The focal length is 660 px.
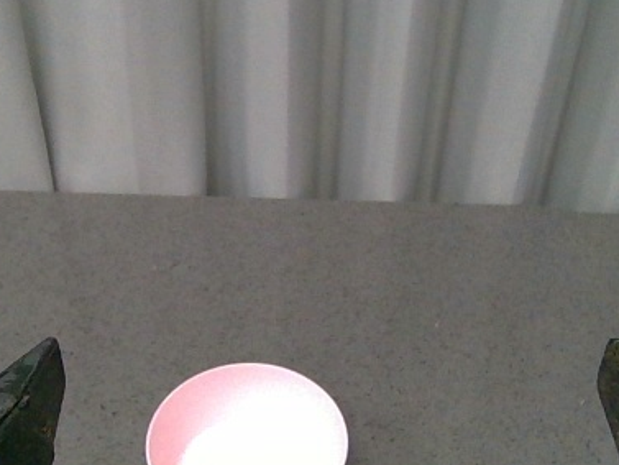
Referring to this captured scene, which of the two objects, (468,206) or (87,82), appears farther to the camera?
(468,206)

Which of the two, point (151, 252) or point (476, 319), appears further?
point (151, 252)

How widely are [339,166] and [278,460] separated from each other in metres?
0.398

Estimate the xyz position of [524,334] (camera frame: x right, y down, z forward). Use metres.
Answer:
(0.176, 0.084, 0.555)

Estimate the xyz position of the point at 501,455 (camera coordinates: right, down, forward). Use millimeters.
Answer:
(128, 149, 451)

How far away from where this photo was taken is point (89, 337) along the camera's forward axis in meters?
0.527

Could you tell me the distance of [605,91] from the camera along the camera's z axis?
70.6 centimetres

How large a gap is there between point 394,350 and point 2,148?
1.545 ft

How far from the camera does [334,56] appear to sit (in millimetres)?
687

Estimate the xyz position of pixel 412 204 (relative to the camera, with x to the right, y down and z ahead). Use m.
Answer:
(0.113, -0.031, 0.731)

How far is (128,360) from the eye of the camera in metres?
0.508

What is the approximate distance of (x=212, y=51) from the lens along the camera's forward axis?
2.199ft

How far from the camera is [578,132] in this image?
741mm

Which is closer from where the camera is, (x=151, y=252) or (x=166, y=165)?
(x=151, y=252)

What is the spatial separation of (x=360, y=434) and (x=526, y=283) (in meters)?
0.242

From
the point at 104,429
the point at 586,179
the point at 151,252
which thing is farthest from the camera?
the point at 586,179

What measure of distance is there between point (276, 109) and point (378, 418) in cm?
34.6

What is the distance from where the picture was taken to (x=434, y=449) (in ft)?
1.487

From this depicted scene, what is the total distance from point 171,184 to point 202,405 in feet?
1.125

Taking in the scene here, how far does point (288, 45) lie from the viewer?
642 mm

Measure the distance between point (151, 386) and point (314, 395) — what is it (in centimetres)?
13.1

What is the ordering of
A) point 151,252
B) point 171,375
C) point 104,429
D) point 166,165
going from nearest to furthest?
point 104,429, point 171,375, point 151,252, point 166,165

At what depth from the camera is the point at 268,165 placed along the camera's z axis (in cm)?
72.6
